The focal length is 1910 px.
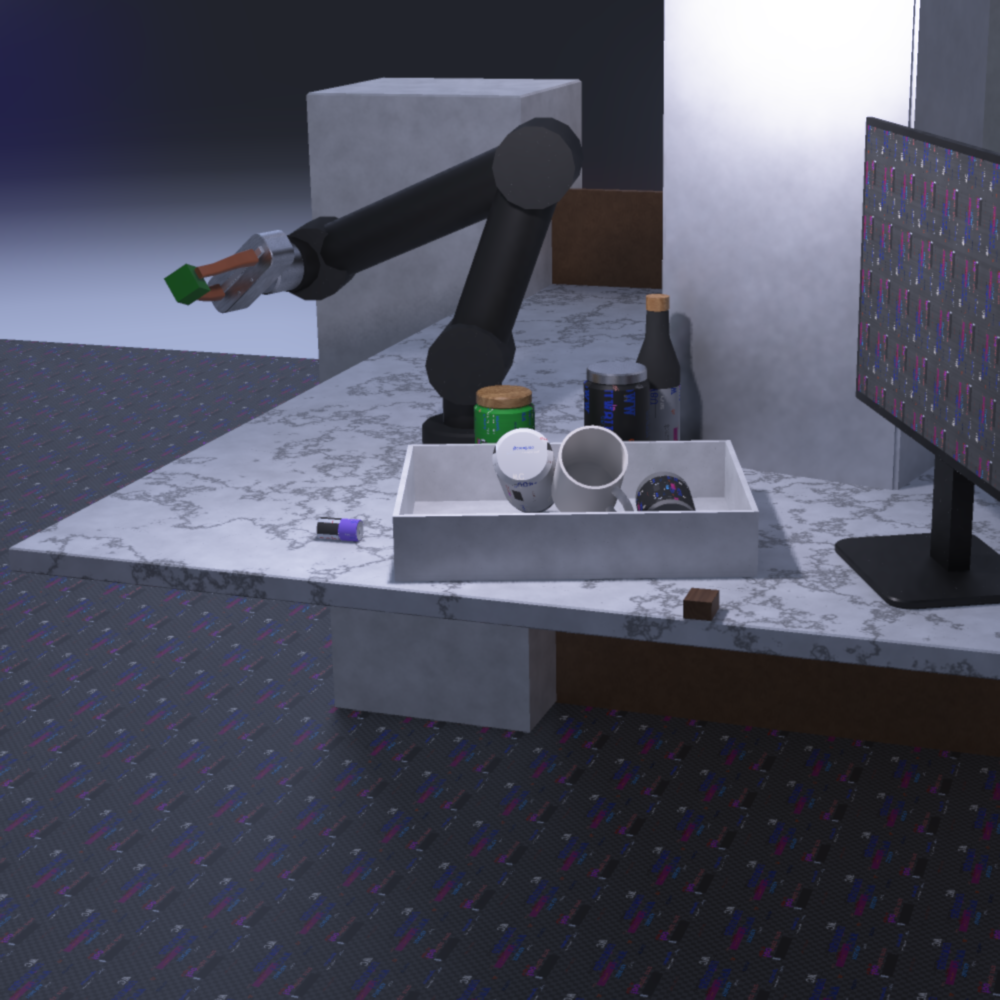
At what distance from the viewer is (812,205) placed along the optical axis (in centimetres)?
237.2

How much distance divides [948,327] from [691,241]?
1.776ft

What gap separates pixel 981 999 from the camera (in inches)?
115.67

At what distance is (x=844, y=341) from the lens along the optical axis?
7.857ft

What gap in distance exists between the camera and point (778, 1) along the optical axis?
232.8 centimetres

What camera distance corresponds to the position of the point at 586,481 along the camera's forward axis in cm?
220.2

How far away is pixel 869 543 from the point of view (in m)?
2.176

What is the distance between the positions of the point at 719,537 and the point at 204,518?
65.6 centimetres

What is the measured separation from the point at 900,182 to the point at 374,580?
733mm

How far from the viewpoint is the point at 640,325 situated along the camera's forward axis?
3.417m

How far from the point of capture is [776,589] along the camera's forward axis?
2.063 metres

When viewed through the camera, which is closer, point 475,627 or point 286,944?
point 286,944

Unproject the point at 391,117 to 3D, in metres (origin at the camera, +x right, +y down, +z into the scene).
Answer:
(-0.208, -0.732, 3.655)

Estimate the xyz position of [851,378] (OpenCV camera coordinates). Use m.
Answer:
(0.442, -0.153, 2.403)

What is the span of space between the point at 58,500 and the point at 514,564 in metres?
3.734

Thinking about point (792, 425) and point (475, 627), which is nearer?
point (792, 425)

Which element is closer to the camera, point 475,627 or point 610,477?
point 610,477
